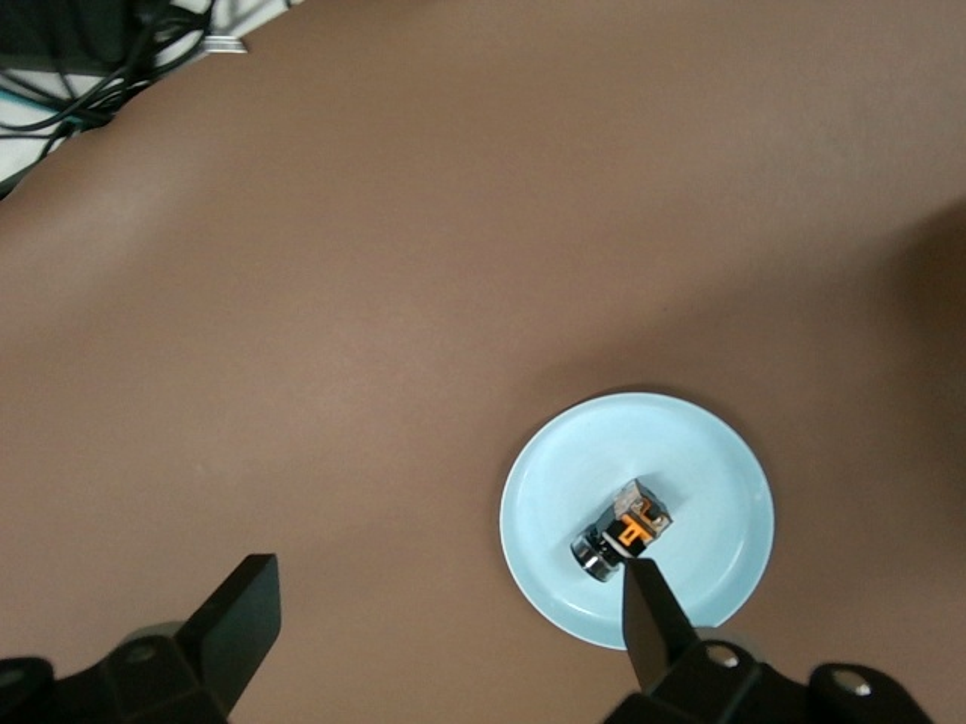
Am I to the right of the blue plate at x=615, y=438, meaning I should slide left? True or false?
false
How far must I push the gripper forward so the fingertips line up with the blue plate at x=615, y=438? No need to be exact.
approx. 10 in
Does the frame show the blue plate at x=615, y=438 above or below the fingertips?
above
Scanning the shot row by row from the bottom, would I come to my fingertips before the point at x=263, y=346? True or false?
true
